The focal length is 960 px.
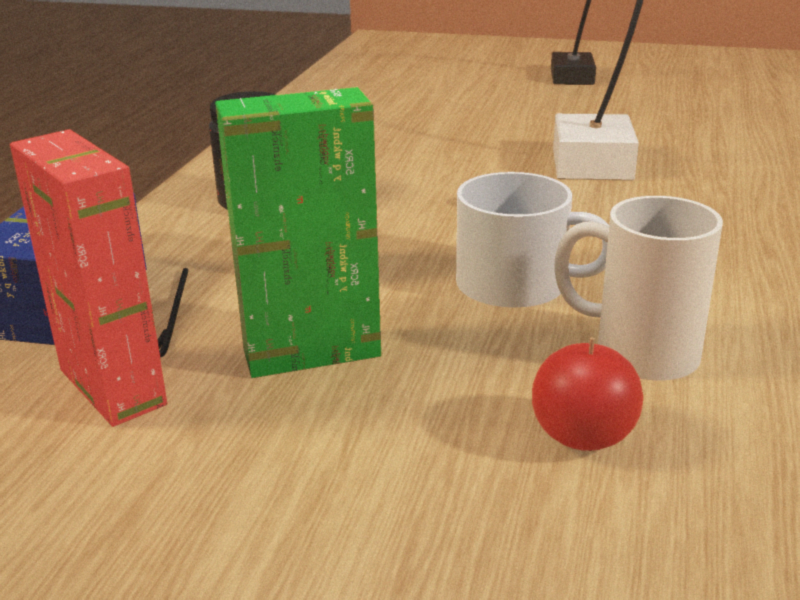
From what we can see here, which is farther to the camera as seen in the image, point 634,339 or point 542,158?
point 542,158

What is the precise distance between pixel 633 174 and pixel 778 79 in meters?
0.425

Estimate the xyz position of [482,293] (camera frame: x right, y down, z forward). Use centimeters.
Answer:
(6.3, -0.5, 73.0)

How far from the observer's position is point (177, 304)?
2.398ft

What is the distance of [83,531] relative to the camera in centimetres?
52.0

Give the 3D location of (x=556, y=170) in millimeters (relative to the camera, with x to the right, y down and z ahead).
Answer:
(156, -129, 961)

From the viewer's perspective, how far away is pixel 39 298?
67.2cm

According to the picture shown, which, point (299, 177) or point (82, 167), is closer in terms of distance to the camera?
point (82, 167)

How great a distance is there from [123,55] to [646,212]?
4344mm

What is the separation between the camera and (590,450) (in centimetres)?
56.3

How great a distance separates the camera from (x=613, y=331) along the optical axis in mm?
640

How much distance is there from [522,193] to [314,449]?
0.982 ft

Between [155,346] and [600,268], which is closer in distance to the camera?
[155,346]

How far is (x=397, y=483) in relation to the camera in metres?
0.550

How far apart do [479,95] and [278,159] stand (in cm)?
66.3

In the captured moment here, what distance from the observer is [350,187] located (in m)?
0.602

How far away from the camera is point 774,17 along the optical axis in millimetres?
1347
